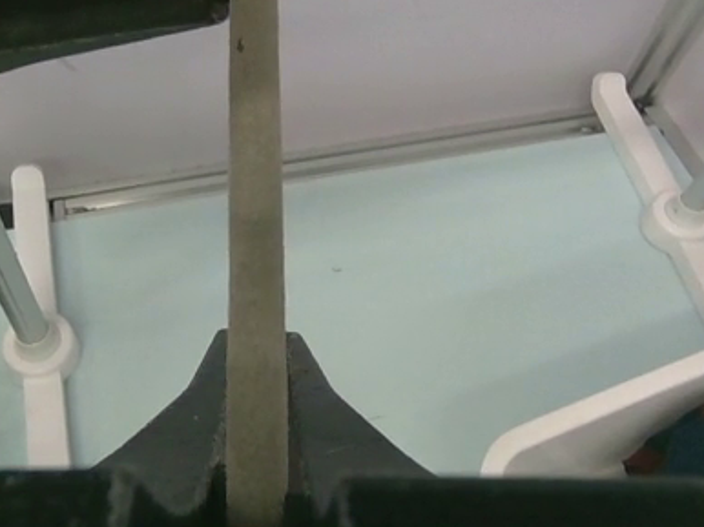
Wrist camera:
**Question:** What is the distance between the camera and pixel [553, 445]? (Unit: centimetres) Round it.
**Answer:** Roughly 42 cm from the viewpoint.

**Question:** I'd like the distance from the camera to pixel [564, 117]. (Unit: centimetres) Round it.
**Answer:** Around 82 cm.

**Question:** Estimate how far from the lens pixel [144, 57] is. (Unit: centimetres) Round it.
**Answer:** Its depth is about 60 cm.

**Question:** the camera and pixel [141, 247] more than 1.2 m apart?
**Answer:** No

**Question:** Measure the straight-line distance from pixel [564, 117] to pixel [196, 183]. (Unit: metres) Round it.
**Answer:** It comes to 0.41 m.

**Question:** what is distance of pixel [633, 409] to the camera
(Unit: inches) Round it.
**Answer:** Looks like 17 in.

